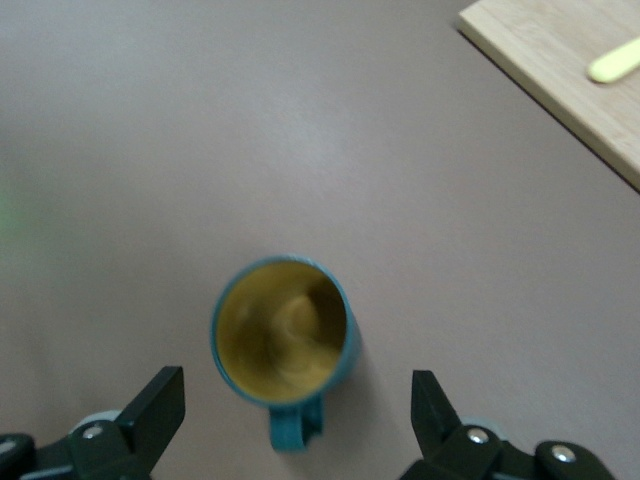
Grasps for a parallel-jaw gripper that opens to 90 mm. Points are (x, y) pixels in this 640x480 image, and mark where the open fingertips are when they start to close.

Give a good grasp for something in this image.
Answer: [[211, 406], [292, 355]]

